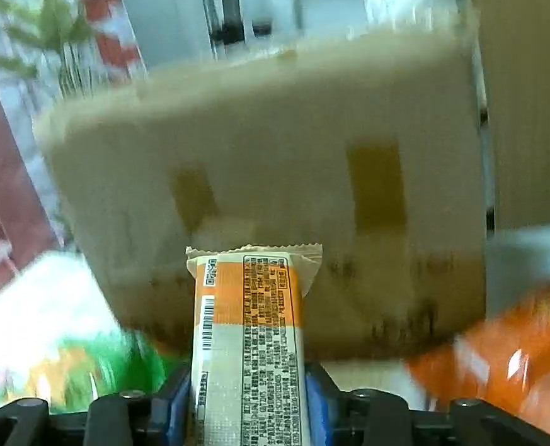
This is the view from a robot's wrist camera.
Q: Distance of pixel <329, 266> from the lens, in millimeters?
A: 289 millimeters
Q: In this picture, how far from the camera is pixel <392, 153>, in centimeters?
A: 24.3 centimeters
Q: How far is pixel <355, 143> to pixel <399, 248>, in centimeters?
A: 6.8 centimeters
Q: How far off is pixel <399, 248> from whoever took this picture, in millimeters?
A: 269 millimeters
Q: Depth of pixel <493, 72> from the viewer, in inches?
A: 21.7 inches
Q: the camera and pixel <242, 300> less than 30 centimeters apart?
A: Yep
